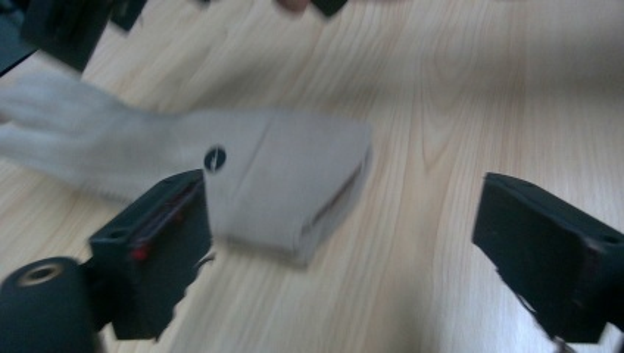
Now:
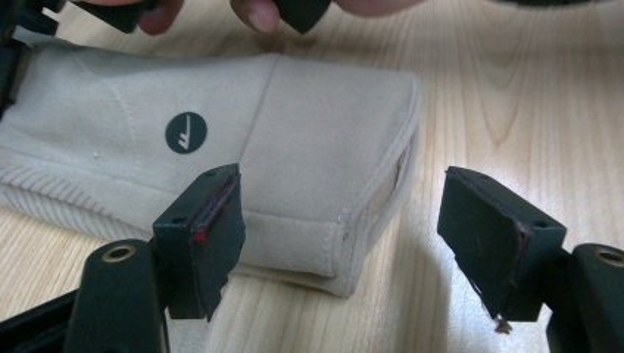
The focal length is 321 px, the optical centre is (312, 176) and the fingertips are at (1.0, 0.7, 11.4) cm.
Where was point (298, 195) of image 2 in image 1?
[278, 201]
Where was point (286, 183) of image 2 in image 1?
[272, 193]
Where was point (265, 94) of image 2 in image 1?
[266, 134]
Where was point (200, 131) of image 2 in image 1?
[223, 157]
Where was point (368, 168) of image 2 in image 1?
[326, 184]
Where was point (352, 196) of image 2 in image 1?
[313, 202]
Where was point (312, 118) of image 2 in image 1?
[297, 148]
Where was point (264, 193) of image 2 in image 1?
[256, 199]
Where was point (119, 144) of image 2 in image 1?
[174, 165]
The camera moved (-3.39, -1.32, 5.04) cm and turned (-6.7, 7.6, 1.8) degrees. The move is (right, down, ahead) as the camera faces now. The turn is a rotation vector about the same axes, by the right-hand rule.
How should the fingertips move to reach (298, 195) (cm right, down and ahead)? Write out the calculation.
Same point in image 1: (278, 201)
Lens distortion: small
With the camera's turn undone = (278, 201) rotated by (6.7, -7.6, -1.8) degrees = (234, 165)
Parallax in x = 234 - 298 = -64 px
Pixels from centre = 234 - 312 = -78 px
Depth = (focal length * move right - pixels from centre * move ahead) / parallax = (321 * (-3.39) - (-78) * 5.04) / (-64) = (-1088.19 - (-393.12)) / (-64) = -695.07 / (-64) = 10.9 cm
Right of the camera = (x - centre x) * depth / focal length = (298 - 312) * 10.9 / 321 = -0.5 cm
Down from the camera = (y - centre y) * depth / focal length = (195 - 176) * 10.9 / 321 = 0.6 cm
From the fingertips = (right, down, depth) - fingertips = (-0.5, 0.6, 10.9) - (1.0, 0.7, 11.4) = (-1.5, -0.1, -0.5) cm
Is that point where the fingertips would close? yes
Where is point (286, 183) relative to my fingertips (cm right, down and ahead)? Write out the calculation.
Same point in image 1: (272, 193)
Lens distortion: small
With the camera's turn undone = (272, 193) rotated by (6.7, -7.6, -1.8) degrees = (228, 157)
Parallax in x = 228 - 286 = -58 px
Pixels from centre = 228 - 312 = -84 px
Depth = (focal length * move right - pixels from centre * move ahead) / parallax = (321 * (-3.39) - (-84) * 5.04) / (-58) = (-1088.19 - (-423.36)) / (-58) = -664.83 / (-58) = 11.5 cm
Right of the camera = (x - centre x) * depth / focal length = (286 - 312) * 11.5 / 321 = -0.9 cm
Down from the camera = (y - centre y) * depth / focal length = (183 - 176) * 11.5 / 321 = 0.3 cm
From the fingertips = (right, down, depth) - fingertips = (-0.9, 0.3, 11.5) - (1.0, 0.7, 11.4) = (-1.9, -0.4, 0.1) cm
Is that point where the fingertips would close? yes
